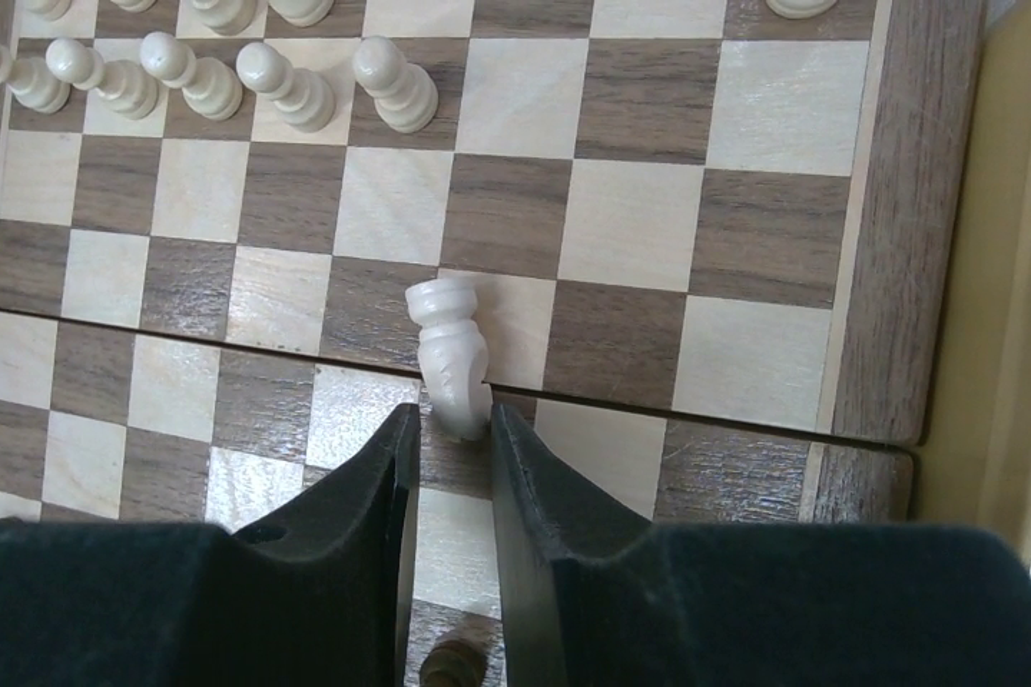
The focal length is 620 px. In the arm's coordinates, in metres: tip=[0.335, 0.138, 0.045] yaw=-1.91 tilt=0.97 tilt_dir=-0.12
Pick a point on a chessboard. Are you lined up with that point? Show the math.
Chessboard: at (675, 172)
Where the gripper would land if lowered vertically: (454, 417)
Error right in the image ≈ 0.051 m
Error up in the image ≈ 0.057 m
Image right, in the arm's axes = (cos(yaw), sin(yaw)) = (cos(-1.91), sin(-1.91)) = (-0.333, -0.943)
Image up, in the arm's axes = (-sin(yaw), cos(yaw)) = (0.943, -0.333)
Move = error right × image right + error up × image up = 0.051 × (-0.333, -0.943) + 0.057 × (0.943, -0.333) = (0.037, -0.067) m
Goal = tip + move = (0.335, 0.138) + (0.037, -0.067) = (0.372, 0.071) m
Distance to move = √(0.037² + (-0.067)²) = 0.077 m
Lined up (within 0.02 m)? 0.077 ≥ 0.02, so no
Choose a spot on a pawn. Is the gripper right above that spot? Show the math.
Pawn: at (393, 79)
Where the gripper would land if lowered vertically: (454, 417)
Error right in the image ≈ -0.009 m
Error up in the image ≈ 0.077 m
Image right, in the arm's axes = (cos(yaw), sin(yaw)) = (cos(-1.91), sin(-1.91)) = (-0.333, -0.943)
Image up, in the arm's axes = (-sin(yaw), cos(yaw)) = (0.943, -0.333)
Move = error right × image right + error up × image up = -0.009 × (-0.333, -0.943) + 0.077 × (0.943, -0.333) = (0.076, -0.017) m
Goal = tip + move = (0.335, 0.138) + (0.076, -0.017) = (0.411, 0.121) m
Distance to move = √(0.076² + (-0.017)²) = 0.078 m
Lined up (within 0.02 m)? 0.078 ≥ 0.02, so no
